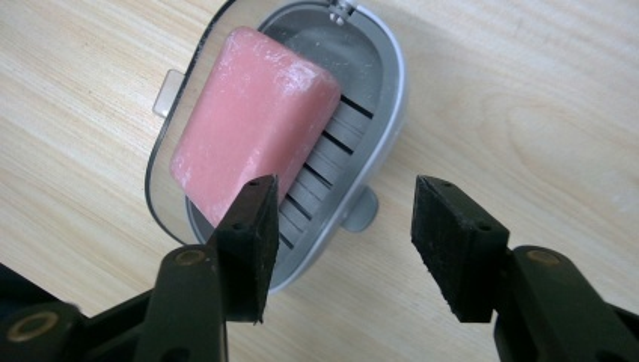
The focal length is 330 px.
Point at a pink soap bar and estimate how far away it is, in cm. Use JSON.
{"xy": [269, 97], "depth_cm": 13.1}
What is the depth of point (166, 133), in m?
0.195
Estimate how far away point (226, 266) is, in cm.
7.3
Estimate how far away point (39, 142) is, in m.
0.217
